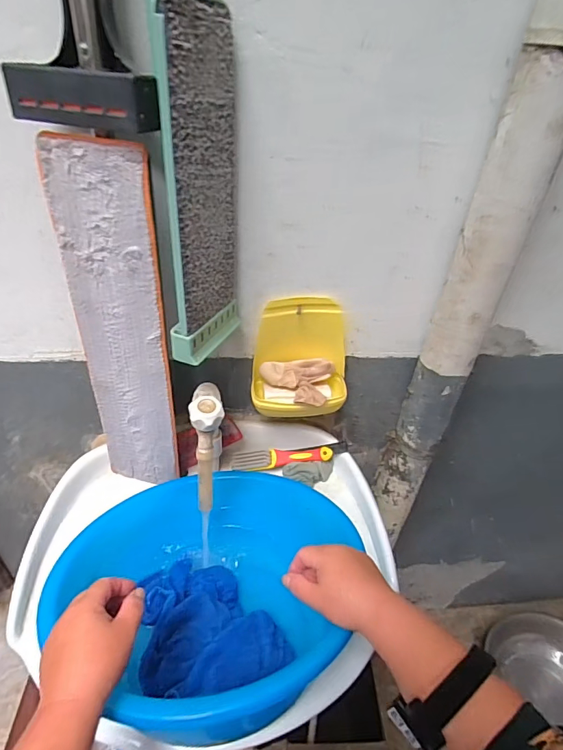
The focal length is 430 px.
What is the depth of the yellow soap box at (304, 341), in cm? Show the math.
Opposite edges: (298, 296), (298, 418)
Real span ≈ 18.1 cm
Span in the image = 418 - 296 = 122 px
Depth = focal length * real span / span in the image = 430 * 18.1 / 122 = 63.8 cm
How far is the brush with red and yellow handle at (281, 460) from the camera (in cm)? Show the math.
Opposite edges: (228, 464), (334, 453)
Real span ≈ 17.7 cm
Span in the image = sqrt((334 - 228)^2 + (464 - 453)^2) = 107 px
Depth = focal length * real span / span in the image = 430 * 17.7 / 107 = 71.1 cm
